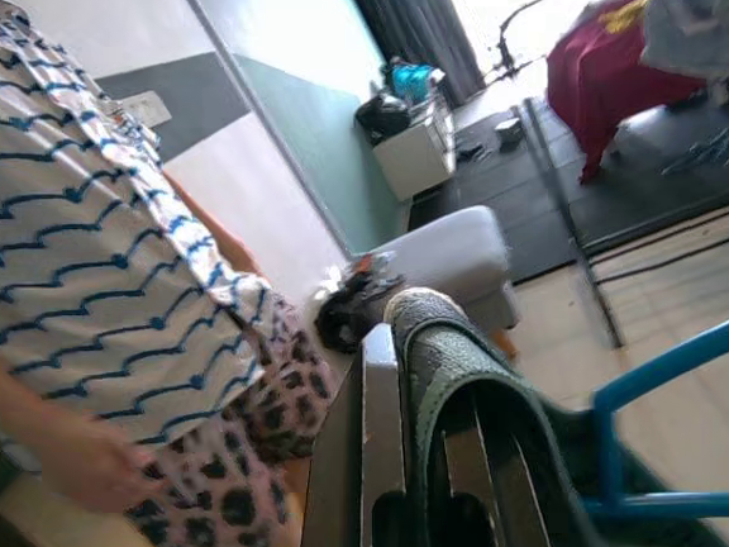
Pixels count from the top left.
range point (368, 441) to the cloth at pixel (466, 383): 1.6 cm
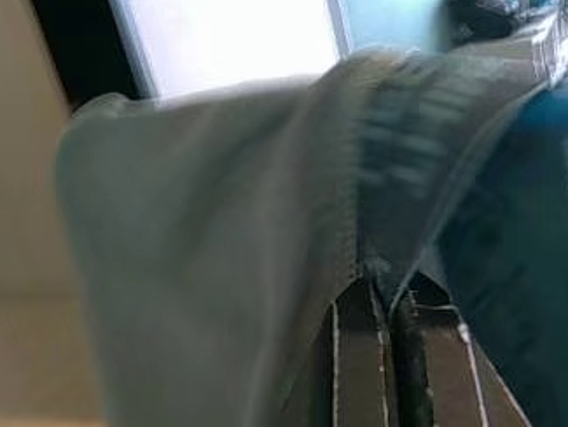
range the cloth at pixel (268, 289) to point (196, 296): 2.9 cm
